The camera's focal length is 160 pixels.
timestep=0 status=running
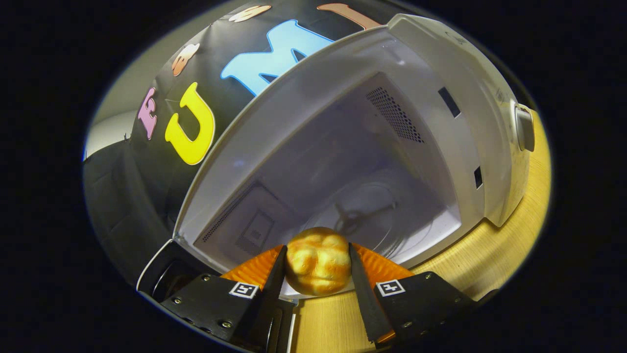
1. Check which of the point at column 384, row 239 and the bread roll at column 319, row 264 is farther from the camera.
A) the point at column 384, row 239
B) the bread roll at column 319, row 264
A
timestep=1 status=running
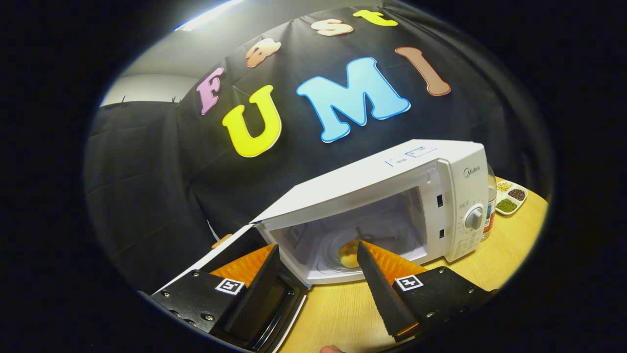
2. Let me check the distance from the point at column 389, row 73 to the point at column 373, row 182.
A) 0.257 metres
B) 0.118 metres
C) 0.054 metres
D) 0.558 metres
D
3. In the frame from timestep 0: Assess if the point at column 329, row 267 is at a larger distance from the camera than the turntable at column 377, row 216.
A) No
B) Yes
A
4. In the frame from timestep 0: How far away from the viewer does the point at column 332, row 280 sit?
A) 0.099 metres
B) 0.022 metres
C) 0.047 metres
A
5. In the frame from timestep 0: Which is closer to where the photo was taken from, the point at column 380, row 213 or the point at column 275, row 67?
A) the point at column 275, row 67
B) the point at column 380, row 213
B
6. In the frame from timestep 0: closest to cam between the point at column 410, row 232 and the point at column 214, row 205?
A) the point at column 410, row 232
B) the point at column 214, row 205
B
